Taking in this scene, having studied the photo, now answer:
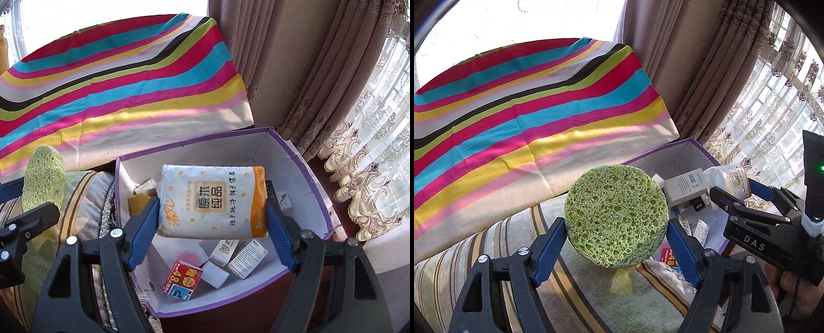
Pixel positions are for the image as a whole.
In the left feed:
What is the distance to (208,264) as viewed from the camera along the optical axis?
9.57 inches

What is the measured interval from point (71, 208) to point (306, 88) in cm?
103.4

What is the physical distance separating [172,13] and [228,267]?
861 millimetres

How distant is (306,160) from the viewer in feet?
3.13

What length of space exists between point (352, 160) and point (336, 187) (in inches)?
9.79

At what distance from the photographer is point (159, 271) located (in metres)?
0.24

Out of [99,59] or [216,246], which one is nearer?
[216,246]

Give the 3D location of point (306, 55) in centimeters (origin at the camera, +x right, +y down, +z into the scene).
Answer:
(50.8, -55.2, 60.7)

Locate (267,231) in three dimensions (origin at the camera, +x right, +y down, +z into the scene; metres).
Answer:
(0.042, 0.045, 0.105)

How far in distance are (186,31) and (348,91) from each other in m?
0.73

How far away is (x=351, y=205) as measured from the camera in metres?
0.74

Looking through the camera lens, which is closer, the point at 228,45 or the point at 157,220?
the point at 157,220

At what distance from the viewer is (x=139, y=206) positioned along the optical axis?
0.27 metres

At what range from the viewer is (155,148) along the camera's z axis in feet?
0.87

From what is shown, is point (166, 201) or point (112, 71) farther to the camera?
point (112, 71)

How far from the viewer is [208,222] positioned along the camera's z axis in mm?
103

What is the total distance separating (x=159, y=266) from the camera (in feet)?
0.80
